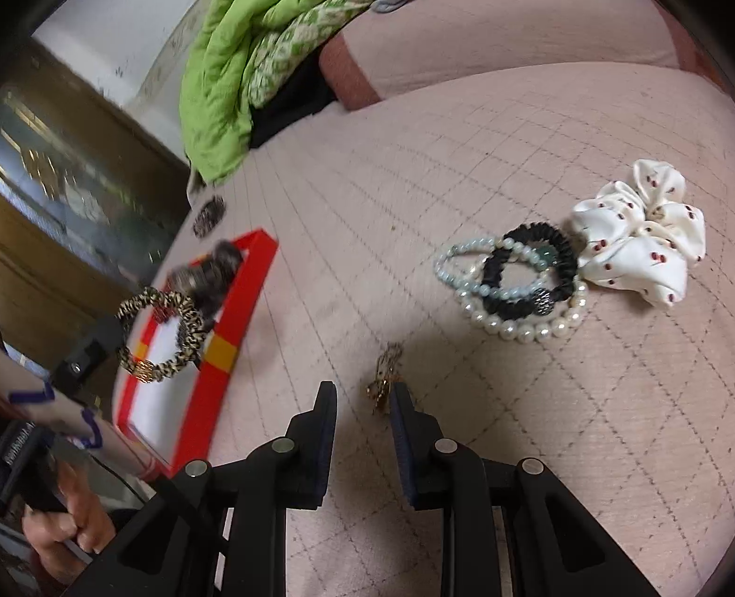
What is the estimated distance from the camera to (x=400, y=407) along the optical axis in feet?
0.315

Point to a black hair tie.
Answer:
(530,269)

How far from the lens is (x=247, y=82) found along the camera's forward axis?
509 millimetres

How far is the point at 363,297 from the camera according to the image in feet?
0.649

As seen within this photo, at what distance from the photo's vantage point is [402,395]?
0.104 metres

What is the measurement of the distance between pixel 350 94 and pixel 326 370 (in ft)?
1.726

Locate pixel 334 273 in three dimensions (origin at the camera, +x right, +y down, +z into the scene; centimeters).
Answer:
(-2.6, -2.0, 22.7)

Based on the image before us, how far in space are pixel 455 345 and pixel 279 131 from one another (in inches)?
25.16

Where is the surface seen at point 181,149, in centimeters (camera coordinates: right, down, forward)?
(-79.2, -66.4, 93.6)

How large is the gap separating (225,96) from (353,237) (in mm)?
598

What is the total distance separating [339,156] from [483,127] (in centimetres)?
19.3

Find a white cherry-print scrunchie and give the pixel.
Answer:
[643, 241]

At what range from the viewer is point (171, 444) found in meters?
0.219

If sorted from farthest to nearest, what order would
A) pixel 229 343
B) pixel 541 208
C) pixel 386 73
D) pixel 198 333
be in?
pixel 386 73, pixel 229 343, pixel 541 208, pixel 198 333

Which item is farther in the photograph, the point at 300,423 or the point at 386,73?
the point at 386,73

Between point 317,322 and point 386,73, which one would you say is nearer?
point 317,322

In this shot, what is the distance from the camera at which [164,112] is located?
79.6 cm

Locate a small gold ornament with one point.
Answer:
(385, 381)

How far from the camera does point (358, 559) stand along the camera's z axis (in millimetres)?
100

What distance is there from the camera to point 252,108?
1.843ft

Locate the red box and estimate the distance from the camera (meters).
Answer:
[234,316], 0.239 meters
